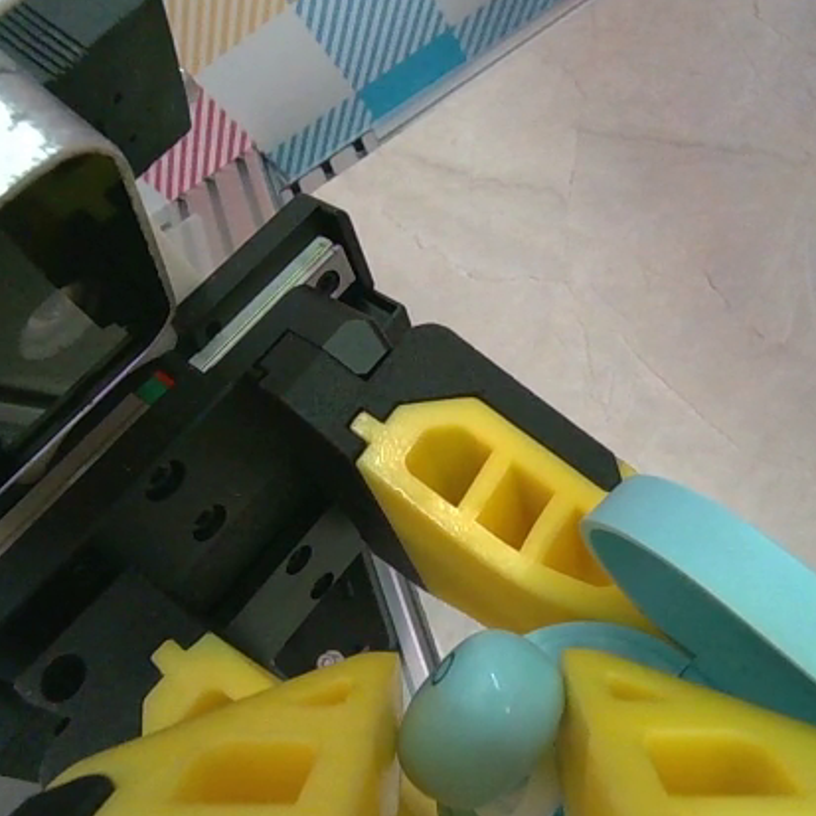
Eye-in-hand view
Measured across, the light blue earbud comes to 1.8 cm.
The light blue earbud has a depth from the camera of 7.8 cm.
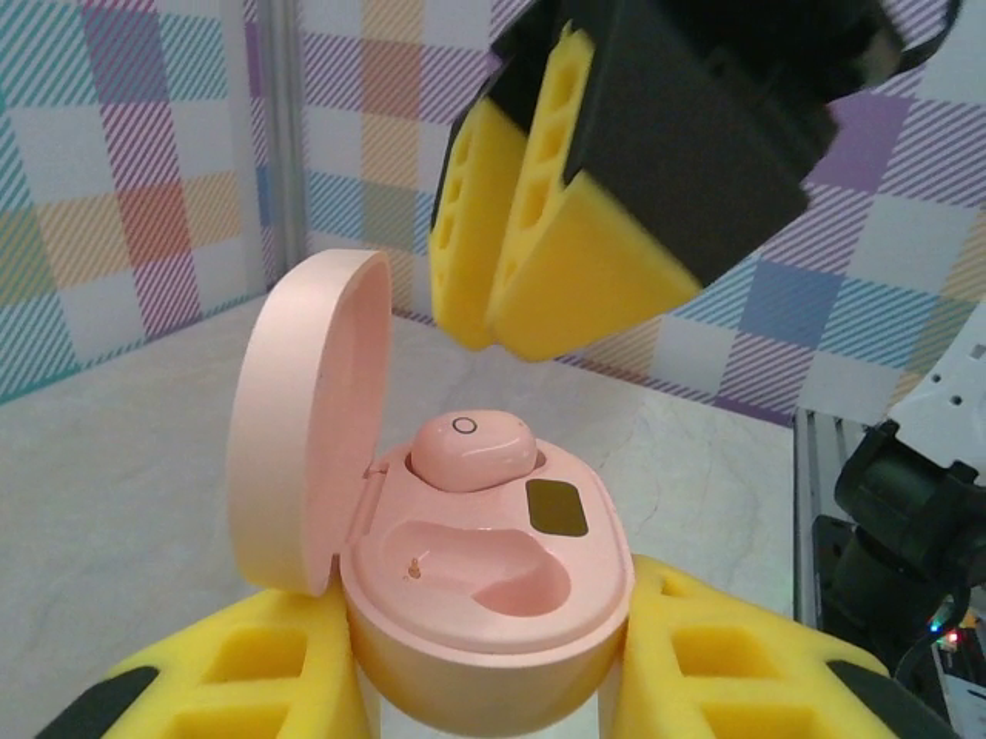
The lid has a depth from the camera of 5.7 cm.
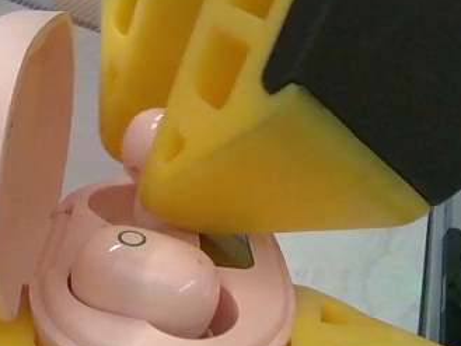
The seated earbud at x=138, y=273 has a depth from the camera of 7.2 cm.
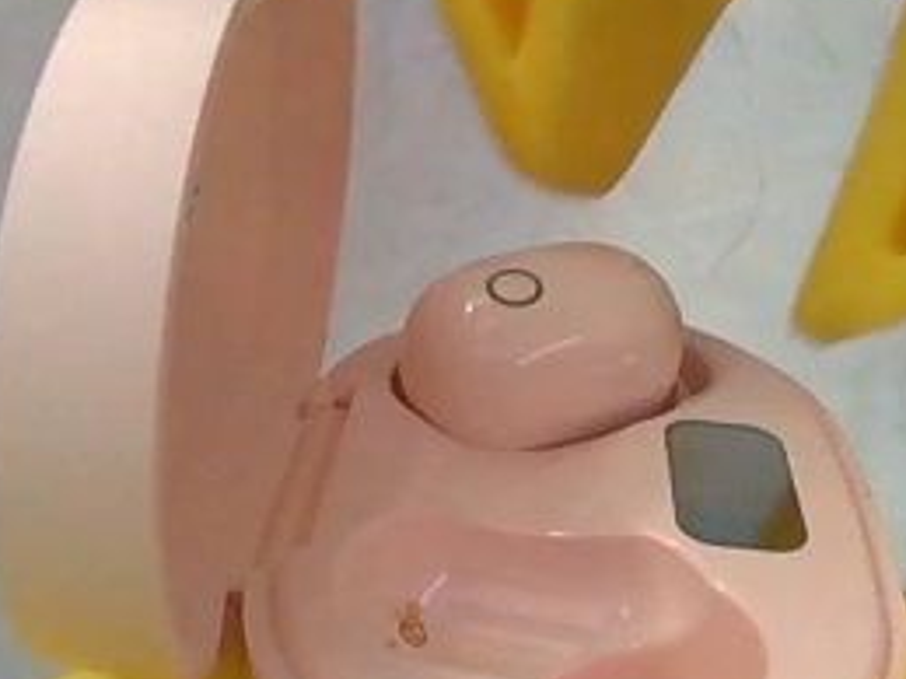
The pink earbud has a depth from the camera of 9.3 cm.
